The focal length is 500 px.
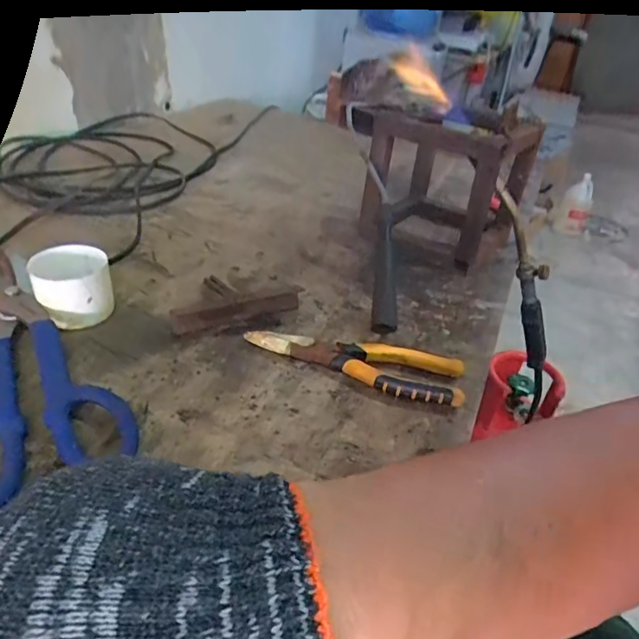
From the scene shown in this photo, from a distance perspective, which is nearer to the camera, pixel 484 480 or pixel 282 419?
pixel 484 480

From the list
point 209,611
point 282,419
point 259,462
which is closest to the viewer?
point 209,611

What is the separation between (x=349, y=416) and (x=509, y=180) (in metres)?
0.392

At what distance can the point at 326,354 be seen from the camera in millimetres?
436

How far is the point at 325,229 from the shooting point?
25.60 inches

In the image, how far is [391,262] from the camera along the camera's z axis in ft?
1.855

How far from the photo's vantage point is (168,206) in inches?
26.84

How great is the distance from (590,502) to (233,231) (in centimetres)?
52.4

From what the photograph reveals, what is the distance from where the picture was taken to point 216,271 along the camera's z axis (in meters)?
0.556

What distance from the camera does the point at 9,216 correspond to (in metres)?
0.609

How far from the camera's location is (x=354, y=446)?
371 mm

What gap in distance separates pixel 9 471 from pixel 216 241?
35.9cm

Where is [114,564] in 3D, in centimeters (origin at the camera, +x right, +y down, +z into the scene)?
(-4.4, 5.2, 10.8)

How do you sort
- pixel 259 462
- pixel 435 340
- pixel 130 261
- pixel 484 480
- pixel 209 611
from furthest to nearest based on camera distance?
pixel 130 261
pixel 435 340
pixel 259 462
pixel 484 480
pixel 209 611

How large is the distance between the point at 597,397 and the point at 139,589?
2138 millimetres

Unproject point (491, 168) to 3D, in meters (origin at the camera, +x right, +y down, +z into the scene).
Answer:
(0.196, -0.172, 0.573)

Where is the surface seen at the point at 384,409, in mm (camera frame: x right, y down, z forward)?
(52, 73, 404)

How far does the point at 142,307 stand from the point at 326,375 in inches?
8.05

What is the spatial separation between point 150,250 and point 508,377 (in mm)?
804

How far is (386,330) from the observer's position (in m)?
0.484

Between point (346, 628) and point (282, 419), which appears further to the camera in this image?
point (282, 419)

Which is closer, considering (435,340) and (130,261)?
(435,340)

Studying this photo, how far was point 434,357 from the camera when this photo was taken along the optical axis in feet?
1.433
